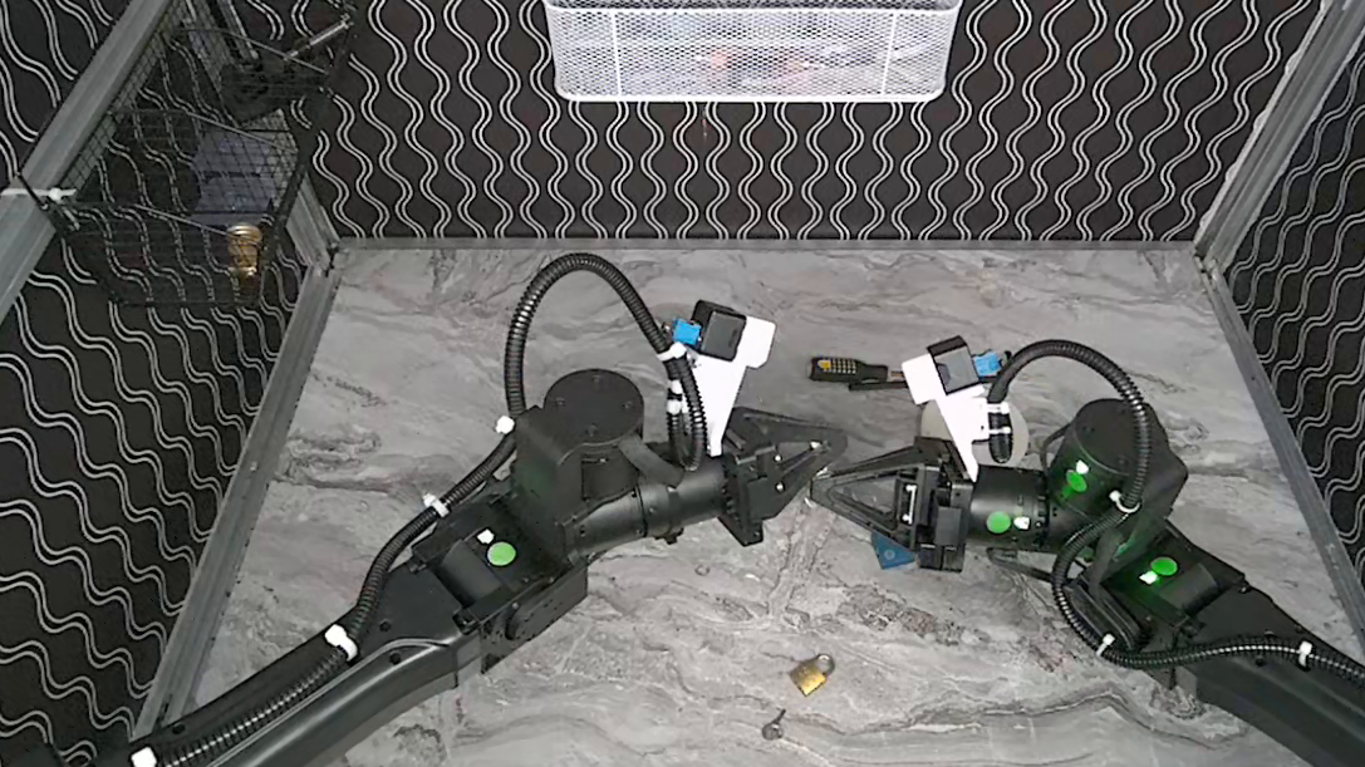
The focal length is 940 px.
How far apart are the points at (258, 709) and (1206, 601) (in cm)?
52.6
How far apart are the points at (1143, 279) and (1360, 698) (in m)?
0.78
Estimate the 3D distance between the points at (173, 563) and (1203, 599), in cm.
93.1
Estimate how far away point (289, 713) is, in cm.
45.0
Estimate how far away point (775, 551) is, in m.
0.96
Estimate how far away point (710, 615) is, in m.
0.92
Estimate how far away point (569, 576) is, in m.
0.54
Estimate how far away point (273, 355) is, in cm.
115.8
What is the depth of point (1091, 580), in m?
0.60
